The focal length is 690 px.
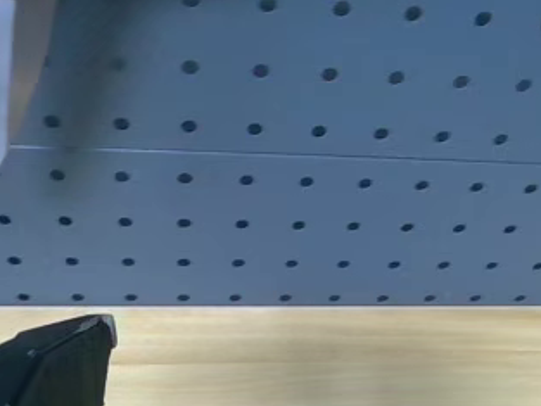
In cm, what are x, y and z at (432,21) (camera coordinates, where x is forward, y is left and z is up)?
(22.6, -5.2, 5.8)

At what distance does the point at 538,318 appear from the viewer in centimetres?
33.6

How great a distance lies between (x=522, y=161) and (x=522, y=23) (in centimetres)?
6.1

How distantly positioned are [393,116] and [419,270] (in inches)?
3.51

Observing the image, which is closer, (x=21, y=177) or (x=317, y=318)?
(x=21, y=177)

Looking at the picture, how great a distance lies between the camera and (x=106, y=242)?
11.03 inches

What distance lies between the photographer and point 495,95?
24.7 cm

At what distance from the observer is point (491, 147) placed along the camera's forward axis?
0.865ft

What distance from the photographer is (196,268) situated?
0.967 ft

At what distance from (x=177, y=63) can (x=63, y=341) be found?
155 mm

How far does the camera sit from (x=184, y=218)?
10.82 inches

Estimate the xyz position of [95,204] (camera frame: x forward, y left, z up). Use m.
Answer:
(0.267, 0.068, -0.001)

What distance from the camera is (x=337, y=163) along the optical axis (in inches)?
10.32

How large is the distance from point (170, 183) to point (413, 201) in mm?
98

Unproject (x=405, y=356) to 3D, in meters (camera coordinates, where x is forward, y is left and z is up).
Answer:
(0.311, -0.063, -0.072)

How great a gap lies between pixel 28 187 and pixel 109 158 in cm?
3.5

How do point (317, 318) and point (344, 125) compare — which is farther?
point (317, 318)

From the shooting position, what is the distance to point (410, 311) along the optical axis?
33.0 centimetres

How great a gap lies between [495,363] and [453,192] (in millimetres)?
94

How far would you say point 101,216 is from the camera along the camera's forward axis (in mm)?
271

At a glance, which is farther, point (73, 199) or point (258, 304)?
point (258, 304)
